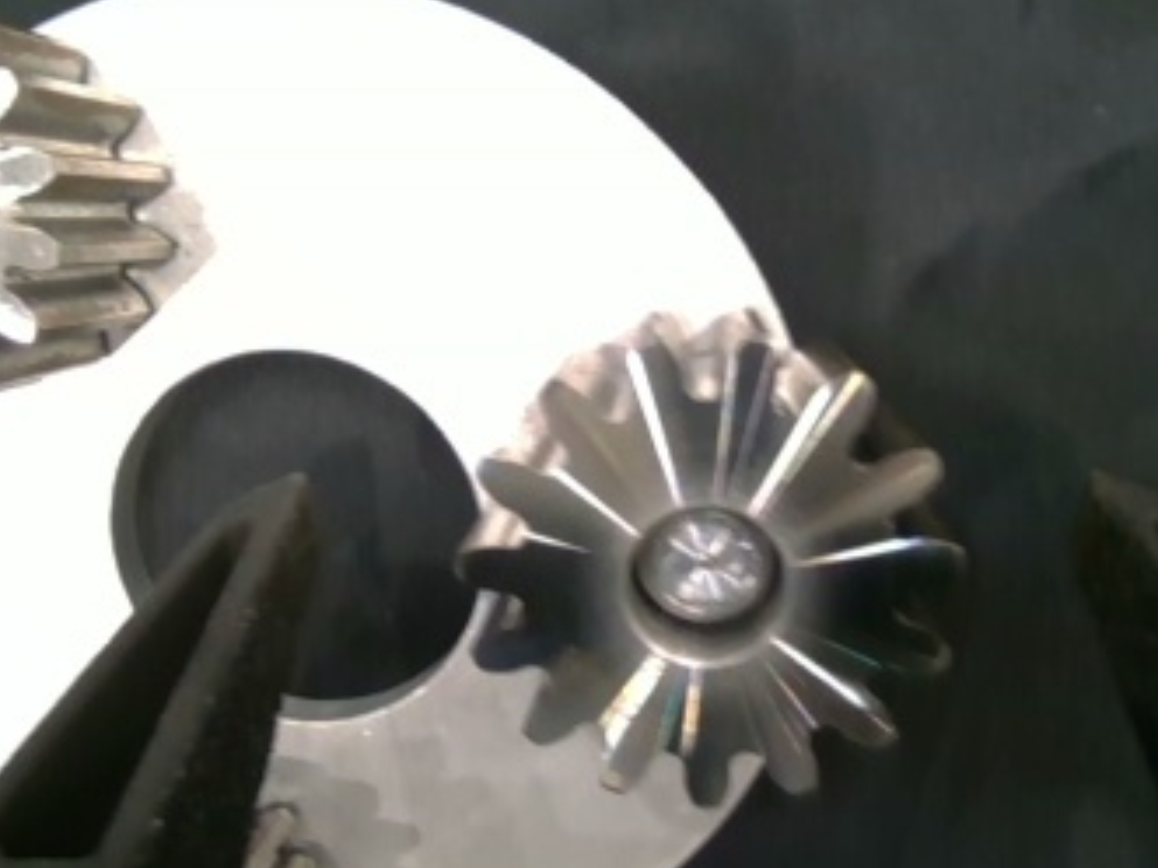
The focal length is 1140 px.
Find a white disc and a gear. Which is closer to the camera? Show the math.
White disc: at (453, 211), depth ~ 13.4 cm
Gear: at (701, 561), depth ~ 10.7 cm
Comparison: 10.7 < 13.4
Closer to the camera: gear
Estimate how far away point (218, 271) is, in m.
0.139
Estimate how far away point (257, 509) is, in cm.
12.2
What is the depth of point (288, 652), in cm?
12.4
